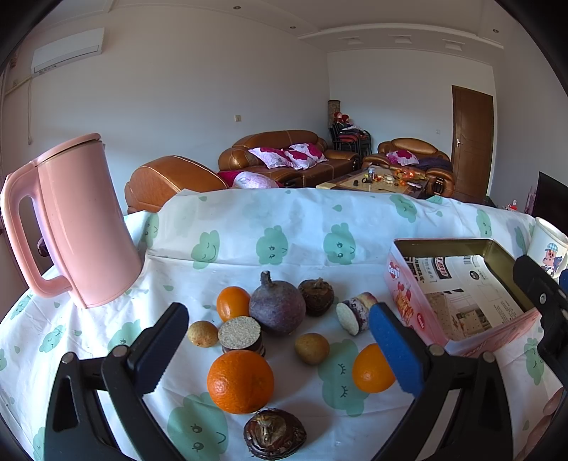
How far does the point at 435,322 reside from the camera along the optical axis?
12.3cm

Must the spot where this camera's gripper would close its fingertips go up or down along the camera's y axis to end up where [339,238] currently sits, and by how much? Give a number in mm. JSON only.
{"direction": "up", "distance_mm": 40}

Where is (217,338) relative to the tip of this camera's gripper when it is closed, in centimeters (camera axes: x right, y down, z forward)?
(-5.3, 5.0, 4.3)

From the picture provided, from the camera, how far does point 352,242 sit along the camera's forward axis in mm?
287

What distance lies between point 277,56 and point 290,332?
3.90 meters

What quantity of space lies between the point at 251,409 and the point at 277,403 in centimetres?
2.9

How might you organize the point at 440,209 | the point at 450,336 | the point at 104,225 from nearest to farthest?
1. the point at 450,336
2. the point at 104,225
3. the point at 440,209

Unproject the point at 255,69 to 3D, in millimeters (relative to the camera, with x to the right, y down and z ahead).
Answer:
(-320, -2514, 2397)

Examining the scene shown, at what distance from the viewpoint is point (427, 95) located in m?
2.59

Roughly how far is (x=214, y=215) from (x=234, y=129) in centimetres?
270.0

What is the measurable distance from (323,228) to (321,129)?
4.31m

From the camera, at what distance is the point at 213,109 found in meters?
2.22

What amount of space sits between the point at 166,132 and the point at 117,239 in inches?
89.24

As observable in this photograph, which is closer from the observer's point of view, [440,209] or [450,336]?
[450,336]

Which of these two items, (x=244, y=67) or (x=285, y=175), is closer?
(x=285, y=175)

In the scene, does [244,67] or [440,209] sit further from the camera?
[244,67]

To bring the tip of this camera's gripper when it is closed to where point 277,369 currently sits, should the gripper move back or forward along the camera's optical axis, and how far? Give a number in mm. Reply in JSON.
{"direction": "forward", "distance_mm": 24}

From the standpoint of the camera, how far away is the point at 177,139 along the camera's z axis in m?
2.04

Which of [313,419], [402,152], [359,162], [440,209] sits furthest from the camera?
[359,162]

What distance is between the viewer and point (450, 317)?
16.9 centimetres

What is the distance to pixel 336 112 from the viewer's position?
3720 millimetres

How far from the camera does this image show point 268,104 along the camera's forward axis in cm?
280.5

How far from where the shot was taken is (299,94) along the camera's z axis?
3.19 metres

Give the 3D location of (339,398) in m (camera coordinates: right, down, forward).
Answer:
(0.046, 0.116, 0.127)

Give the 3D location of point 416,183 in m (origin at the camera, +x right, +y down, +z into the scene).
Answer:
(1.341, -0.576, 1.740)

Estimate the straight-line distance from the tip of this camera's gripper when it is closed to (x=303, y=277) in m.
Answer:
0.13

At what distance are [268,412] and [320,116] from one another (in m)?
4.60
